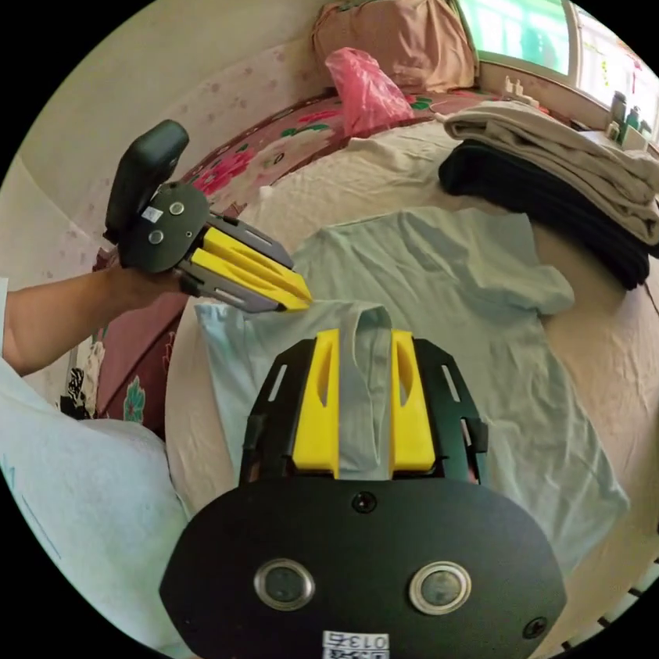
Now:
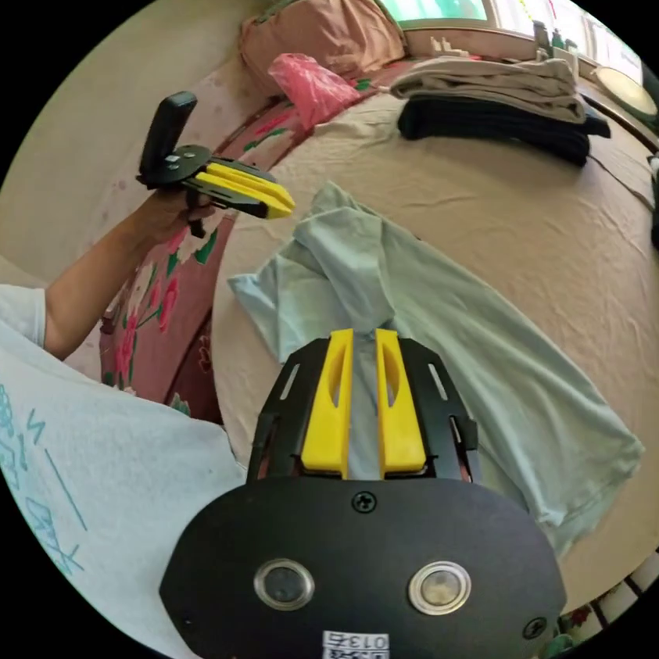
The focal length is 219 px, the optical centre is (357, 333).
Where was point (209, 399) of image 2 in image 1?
[163, 401]
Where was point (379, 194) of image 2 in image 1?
[387, 258]
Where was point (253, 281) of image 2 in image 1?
[219, 316]
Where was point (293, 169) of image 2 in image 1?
[308, 183]
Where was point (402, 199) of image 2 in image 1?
[412, 277]
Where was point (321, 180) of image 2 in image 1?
[330, 212]
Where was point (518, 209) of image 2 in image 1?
[543, 336]
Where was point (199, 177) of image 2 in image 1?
moved
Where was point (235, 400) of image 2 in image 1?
[179, 435]
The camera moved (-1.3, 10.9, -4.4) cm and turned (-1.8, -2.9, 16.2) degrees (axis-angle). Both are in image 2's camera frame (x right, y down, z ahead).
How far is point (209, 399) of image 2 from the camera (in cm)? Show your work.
In image 1: (163, 401)
Lens distortion: too large to triangulate
Depth by eye ~ 46.7 cm
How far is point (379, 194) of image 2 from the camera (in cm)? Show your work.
In image 1: (387, 258)
Lens distortion: too large to triangulate
Depth by eye ~ 31.3 cm
